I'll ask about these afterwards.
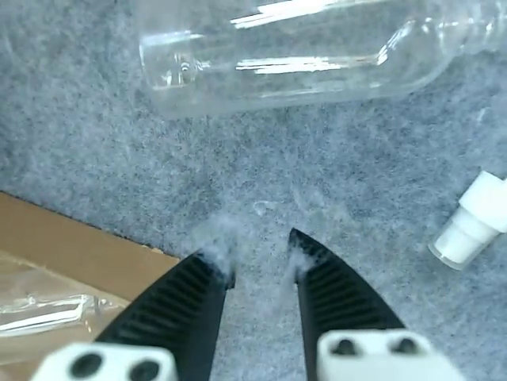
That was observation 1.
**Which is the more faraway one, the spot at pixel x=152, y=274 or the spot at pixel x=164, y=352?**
the spot at pixel x=152, y=274

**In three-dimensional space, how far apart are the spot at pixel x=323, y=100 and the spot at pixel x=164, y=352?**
~4.2 inches

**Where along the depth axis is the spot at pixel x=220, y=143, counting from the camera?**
~6.0 inches

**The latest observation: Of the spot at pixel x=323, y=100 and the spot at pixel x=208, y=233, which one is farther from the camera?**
the spot at pixel x=208, y=233

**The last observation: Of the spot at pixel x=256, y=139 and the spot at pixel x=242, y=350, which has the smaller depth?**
the spot at pixel x=256, y=139

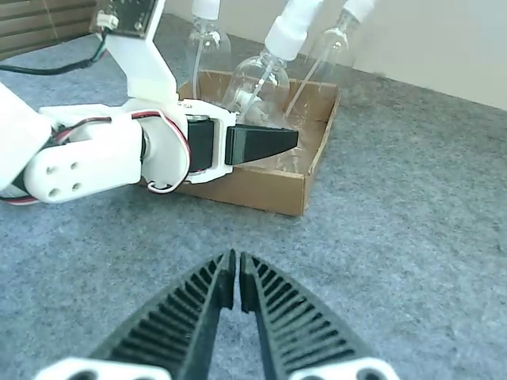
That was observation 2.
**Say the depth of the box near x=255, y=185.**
~10.2 inches

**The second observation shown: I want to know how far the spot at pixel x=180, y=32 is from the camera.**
~23.4 inches

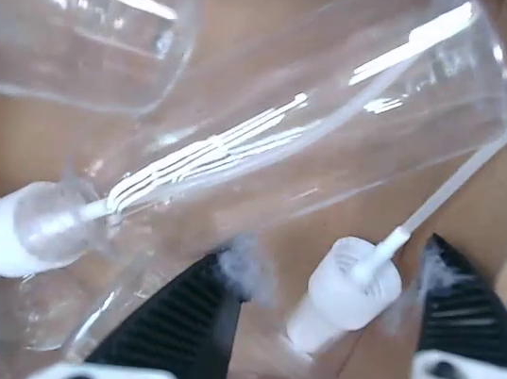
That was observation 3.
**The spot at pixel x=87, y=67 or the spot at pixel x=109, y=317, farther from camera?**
the spot at pixel x=109, y=317

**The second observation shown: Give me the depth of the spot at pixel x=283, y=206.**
~10.4 inches

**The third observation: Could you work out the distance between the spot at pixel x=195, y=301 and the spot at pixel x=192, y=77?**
~2.4 inches

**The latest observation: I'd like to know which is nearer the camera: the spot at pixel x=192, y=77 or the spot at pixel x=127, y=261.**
the spot at pixel x=192, y=77

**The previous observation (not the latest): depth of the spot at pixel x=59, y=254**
~9.7 inches

